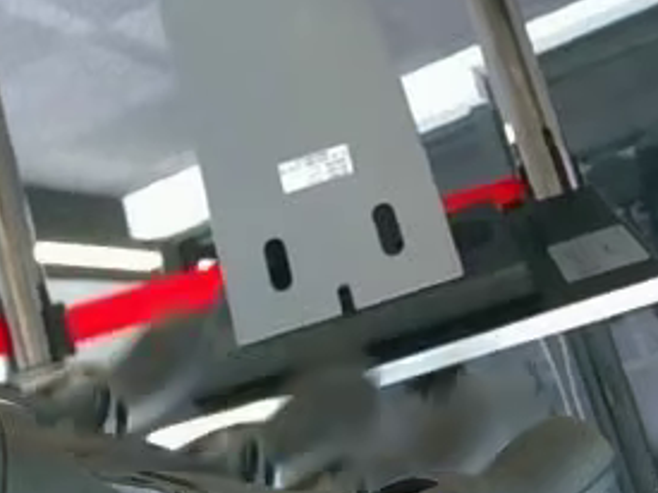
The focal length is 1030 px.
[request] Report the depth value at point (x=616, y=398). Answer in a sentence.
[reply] Measured from the camera, point (x=616, y=398) is 298.7 centimetres away.
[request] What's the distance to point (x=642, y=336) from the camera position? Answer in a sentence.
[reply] The estimated depth of point (x=642, y=336) from the camera is 301.3 centimetres.
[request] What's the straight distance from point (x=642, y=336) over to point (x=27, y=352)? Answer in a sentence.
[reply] From point (x=642, y=336) to point (x=27, y=352) it is 222.3 centimetres.
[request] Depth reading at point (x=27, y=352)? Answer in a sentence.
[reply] The distance from the camera to point (x=27, y=352) is 118.3 centimetres.
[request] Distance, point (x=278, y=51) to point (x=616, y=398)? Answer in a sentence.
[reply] The distance from point (x=278, y=51) to point (x=616, y=398) is 232.0 centimetres.
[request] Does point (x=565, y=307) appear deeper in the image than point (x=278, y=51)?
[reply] nope
